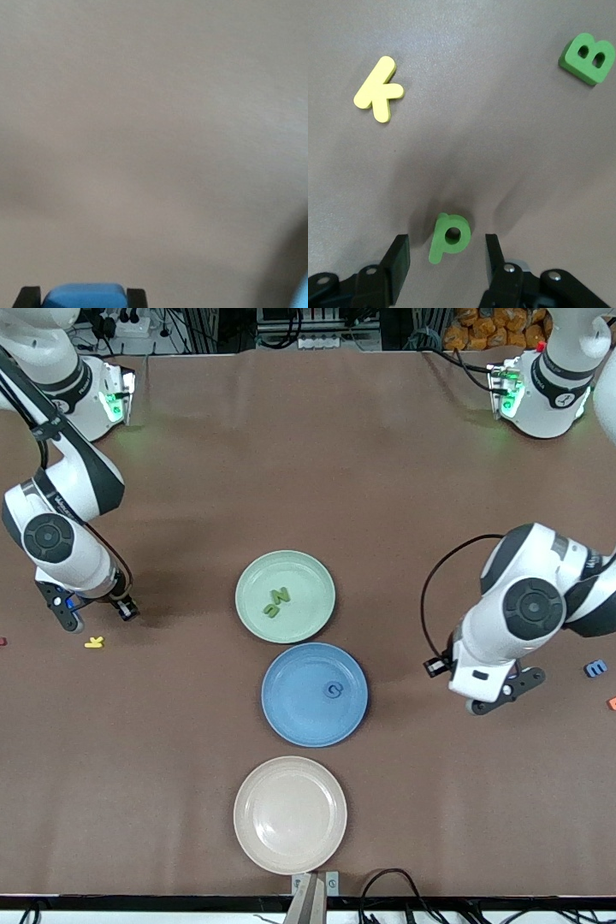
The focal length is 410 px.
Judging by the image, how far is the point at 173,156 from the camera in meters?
0.250

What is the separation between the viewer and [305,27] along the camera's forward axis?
24.2 centimetres

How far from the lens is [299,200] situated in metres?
0.264

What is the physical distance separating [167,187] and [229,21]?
10.3 centimetres

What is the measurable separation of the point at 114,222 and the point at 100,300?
0.112 metres

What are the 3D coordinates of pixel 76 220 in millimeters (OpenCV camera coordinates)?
(-50, 42, 252)

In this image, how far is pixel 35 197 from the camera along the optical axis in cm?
24.6

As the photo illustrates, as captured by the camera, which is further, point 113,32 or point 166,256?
point 166,256

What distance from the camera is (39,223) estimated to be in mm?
250

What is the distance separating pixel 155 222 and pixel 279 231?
0.079 metres

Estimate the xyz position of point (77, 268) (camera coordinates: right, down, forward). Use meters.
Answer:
(-0.050, 0.075, 0.259)

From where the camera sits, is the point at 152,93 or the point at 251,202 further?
the point at 251,202

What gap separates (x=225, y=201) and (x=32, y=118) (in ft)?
0.423

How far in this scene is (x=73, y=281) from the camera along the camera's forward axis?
0.854ft

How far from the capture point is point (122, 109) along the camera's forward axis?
0.241 m

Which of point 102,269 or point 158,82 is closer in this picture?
point 158,82

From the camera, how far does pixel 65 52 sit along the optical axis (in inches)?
9.10

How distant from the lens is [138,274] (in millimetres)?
264

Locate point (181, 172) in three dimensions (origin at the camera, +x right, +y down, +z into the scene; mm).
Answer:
(16, 11, 252)

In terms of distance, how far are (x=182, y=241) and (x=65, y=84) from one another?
12.2cm

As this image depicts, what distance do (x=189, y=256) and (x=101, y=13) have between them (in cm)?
15.8
